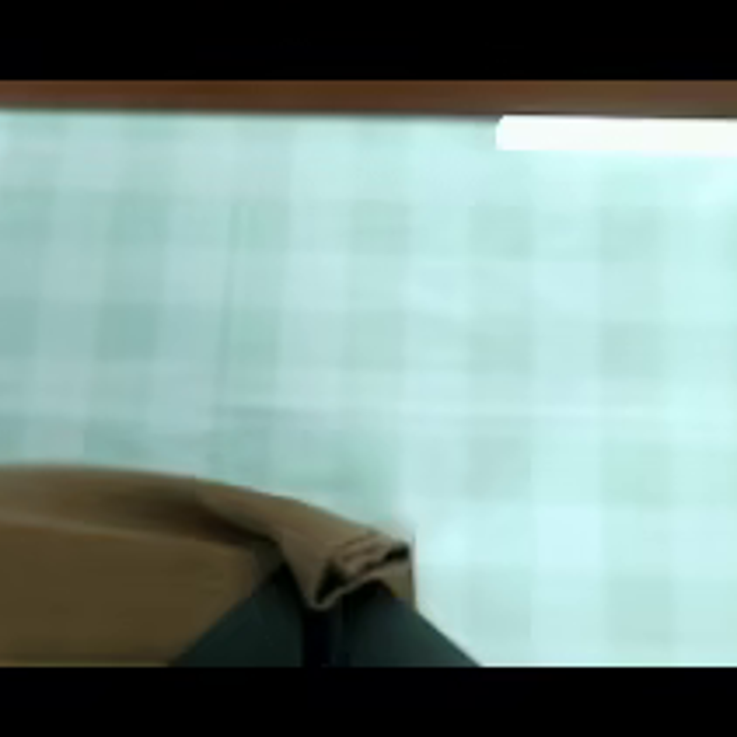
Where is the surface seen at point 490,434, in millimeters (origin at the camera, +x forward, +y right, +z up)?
(513, 77, -42)

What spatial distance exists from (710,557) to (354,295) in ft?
0.90

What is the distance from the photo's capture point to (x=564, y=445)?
51.3cm

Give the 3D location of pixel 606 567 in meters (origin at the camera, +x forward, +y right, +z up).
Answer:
(0.492, 0.144, -0.121)

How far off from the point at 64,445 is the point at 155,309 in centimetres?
10.8

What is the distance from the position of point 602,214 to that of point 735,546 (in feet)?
0.75

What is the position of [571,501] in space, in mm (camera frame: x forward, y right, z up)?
(503, 125, -83)

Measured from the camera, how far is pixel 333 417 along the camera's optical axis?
0.52m

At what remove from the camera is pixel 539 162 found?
56.4 cm

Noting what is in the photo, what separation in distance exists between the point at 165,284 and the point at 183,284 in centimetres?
1.2

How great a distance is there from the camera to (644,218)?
55.4 cm

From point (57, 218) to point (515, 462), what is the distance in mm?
350

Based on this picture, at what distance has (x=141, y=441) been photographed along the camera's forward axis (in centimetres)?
50.8

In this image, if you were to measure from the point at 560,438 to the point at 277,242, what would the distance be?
22.7cm

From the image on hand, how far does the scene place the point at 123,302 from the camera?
531 mm

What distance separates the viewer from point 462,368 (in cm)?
52.5

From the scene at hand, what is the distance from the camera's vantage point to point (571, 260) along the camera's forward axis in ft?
1.80

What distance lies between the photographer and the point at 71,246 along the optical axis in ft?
1.78
